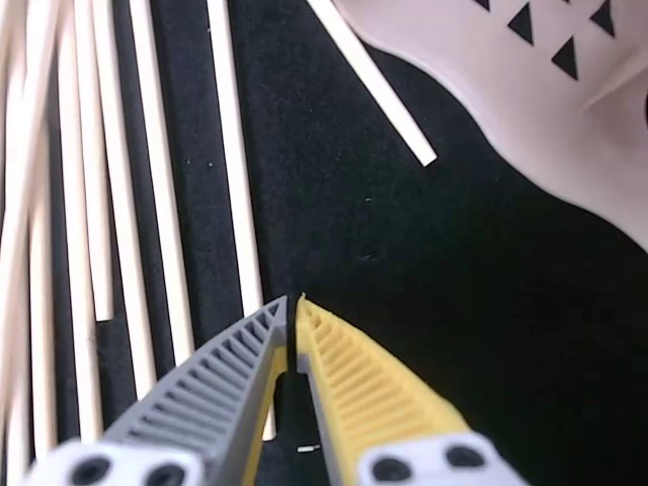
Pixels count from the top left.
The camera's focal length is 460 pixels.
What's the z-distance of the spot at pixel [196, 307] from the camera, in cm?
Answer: I'd estimate 14.5 cm.
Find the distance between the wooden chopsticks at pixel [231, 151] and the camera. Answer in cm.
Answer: That's 14.4 cm.
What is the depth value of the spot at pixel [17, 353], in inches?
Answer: Looks like 5.8 in.
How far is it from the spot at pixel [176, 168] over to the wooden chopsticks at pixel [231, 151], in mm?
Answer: ~19 mm
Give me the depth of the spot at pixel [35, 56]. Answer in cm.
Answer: I'd estimate 14.9 cm.
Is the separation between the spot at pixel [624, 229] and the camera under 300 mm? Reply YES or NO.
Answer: YES
